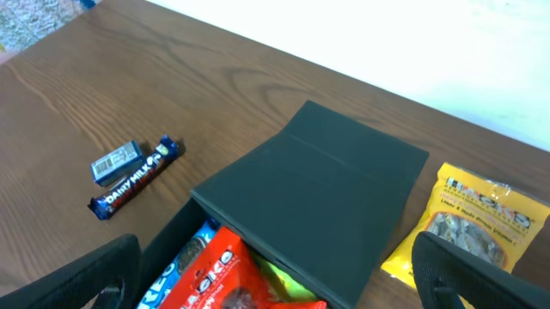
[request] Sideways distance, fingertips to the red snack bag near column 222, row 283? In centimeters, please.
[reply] 5.0 cm left
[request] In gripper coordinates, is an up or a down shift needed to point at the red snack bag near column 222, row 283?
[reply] down
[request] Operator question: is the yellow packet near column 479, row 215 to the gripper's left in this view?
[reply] no
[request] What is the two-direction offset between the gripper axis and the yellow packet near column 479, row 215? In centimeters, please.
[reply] 23.0 cm right, 12.0 cm down
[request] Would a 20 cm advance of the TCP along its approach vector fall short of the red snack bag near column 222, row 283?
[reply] no
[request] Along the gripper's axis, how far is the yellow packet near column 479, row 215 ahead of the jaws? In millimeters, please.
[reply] 182 mm
